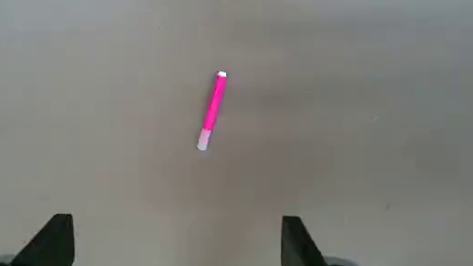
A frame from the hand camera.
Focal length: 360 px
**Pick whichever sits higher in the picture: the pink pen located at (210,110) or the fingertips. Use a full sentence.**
In the picture, the pink pen located at (210,110) appears higher than the fingertips.

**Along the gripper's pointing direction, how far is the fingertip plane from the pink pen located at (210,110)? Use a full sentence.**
The along-axis distance from the fingertips to the pink pen located at (210,110) works out to 41.1 cm.

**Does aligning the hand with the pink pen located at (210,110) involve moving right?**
yes

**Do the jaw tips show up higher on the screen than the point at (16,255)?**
Yes.

